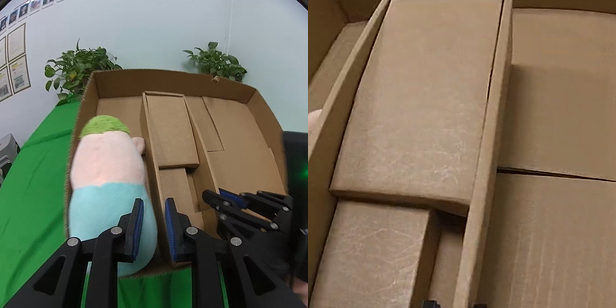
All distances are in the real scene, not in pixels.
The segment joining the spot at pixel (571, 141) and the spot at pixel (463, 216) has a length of 9.4 cm.
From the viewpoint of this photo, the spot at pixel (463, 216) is 15.5 cm away.
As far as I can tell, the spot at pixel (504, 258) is 17.4 cm from the camera.
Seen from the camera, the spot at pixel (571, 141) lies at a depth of 20.9 cm.
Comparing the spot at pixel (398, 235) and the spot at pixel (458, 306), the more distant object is the spot at pixel (398, 235).
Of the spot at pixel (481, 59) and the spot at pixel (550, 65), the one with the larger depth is the spot at pixel (550, 65).
